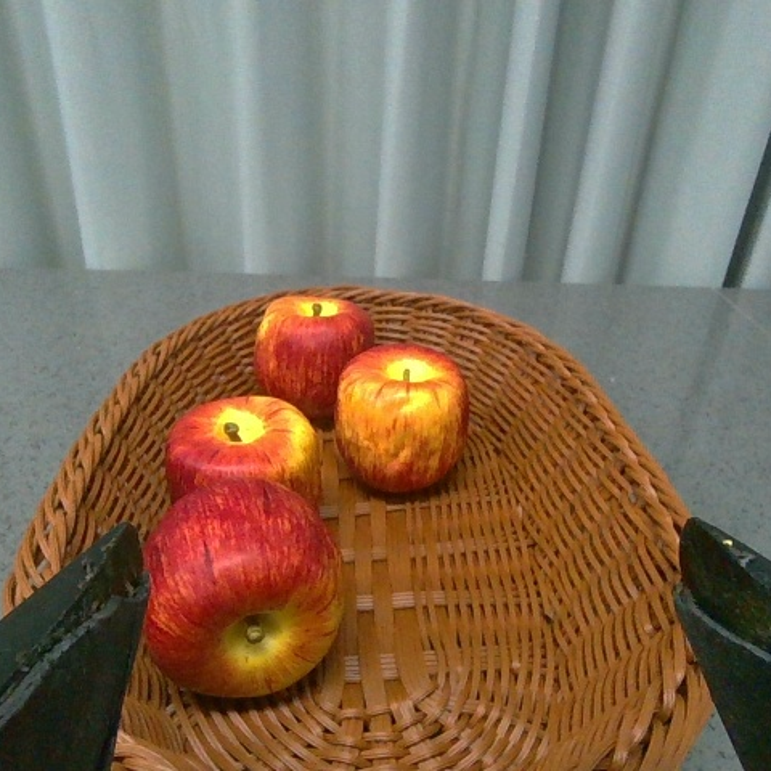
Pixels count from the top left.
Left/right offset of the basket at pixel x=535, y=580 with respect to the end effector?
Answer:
7.6 centimeters right
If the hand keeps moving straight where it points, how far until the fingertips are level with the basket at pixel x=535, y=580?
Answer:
about 12.2 centimeters
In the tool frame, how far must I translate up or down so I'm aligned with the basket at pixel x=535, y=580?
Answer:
13.9 centimeters down
